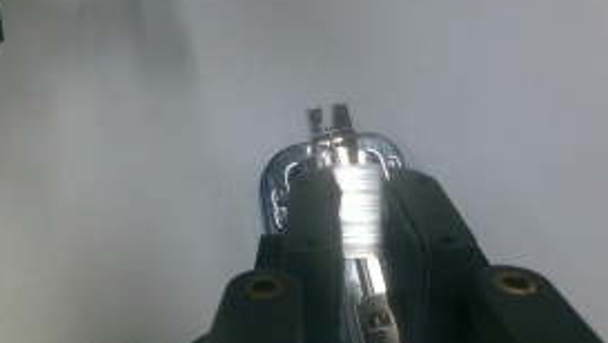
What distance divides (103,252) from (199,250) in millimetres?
37

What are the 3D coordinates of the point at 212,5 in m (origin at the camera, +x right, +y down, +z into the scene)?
(-0.049, -0.089, 0.264)

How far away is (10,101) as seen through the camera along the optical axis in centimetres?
23.4

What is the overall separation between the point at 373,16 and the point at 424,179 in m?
0.172

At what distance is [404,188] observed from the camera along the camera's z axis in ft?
0.309

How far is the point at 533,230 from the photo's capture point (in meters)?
0.179

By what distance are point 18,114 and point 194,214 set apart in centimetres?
10.6

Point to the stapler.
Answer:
[335,150]

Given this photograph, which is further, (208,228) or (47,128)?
(47,128)

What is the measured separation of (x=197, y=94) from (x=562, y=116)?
0.537 ft

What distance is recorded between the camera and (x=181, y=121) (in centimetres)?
22.0

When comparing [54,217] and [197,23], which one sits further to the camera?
[197,23]

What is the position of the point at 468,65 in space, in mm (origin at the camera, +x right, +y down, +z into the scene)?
(78, -50, 227)

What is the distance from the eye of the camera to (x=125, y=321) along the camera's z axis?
0.171 m

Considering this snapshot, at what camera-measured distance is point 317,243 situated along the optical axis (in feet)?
0.257

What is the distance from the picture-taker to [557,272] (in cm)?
16.9

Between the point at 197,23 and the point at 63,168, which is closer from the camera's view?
the point at 63,168

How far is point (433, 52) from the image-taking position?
0.765 ft
